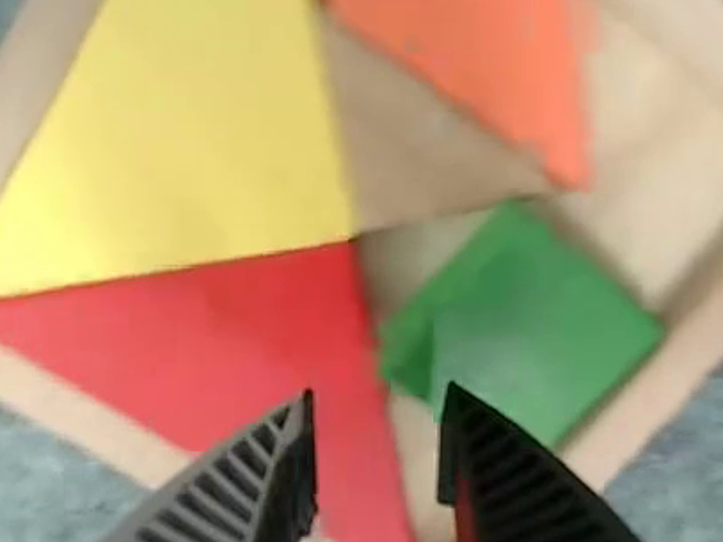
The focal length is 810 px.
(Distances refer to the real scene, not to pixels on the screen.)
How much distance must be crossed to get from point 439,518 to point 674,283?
0.059 metres

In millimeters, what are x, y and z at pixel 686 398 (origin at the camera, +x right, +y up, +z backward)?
(53, -21, -131)

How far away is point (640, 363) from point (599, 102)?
0.044 meters

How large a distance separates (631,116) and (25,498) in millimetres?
120

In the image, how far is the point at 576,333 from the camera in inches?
4.93

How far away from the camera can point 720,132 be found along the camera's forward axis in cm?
11.1

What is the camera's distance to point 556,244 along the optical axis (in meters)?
0.119

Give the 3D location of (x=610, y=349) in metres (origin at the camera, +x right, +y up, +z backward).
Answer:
(0.039, -0.012, -0.127)

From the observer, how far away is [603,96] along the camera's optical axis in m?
0.111

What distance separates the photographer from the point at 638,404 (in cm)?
13.0

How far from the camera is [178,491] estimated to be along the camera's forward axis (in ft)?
0.329

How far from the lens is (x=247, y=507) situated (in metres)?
0.098

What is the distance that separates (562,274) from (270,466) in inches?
2.02

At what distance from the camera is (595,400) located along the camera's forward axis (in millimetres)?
132

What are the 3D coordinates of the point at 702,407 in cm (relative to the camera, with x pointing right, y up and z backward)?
(5.6, -2.3, -13.1)

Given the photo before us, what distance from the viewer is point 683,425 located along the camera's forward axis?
5.24 inches
